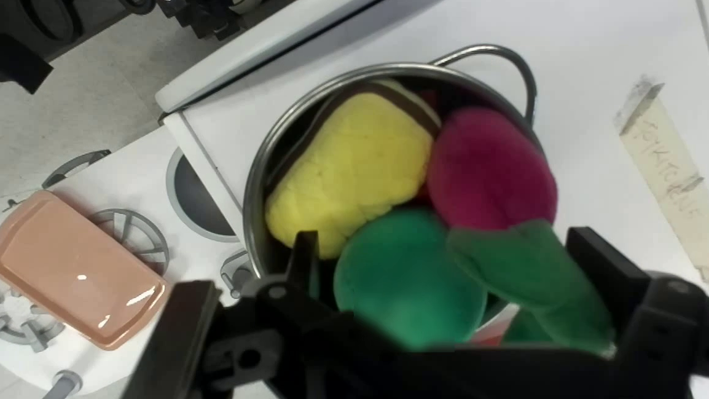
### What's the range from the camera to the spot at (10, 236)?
around 602 millimetres

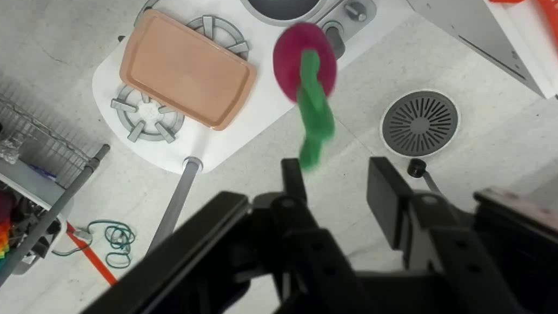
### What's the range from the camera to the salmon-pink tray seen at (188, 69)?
around 689 millimetres

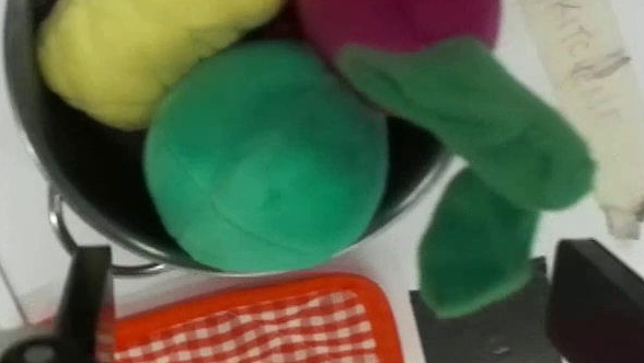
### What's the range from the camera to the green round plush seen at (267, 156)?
around 183 millimetres

